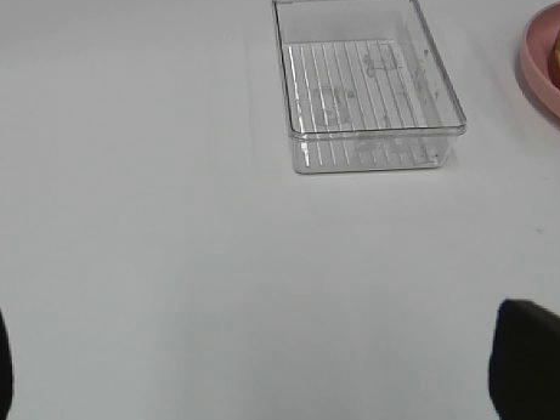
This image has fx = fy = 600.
How far is pixel (297, 33) away from pixel (102, 85)? [millimeters]
Answer:
Estimated: 195 mm.
Farther one, pixel (331, 221) or pixel (297, 33)?
Answer:
It's pixel (297, 33).
How far is pixel (282, 132) located from pixel (331, 221)? [millimeters]
Answer:
Roughly 102 mm.
Along the viewing direction, how far away is pixel (299, 168)? [millimeters]
Answer:
Approximately 488 mm.
Determine whether pixel (315, 152) or pixel (122, 416) is closer to the camera.
Answer:
It looks like pixel (122, 416) is nearer.
From the camera, how far is pixel (282, 132)? [millimeters]
Answer:
The depth is 513 mm.
distance camera pixel (102, 85)
[millimeters]
Answer:
Close to 543 mm.
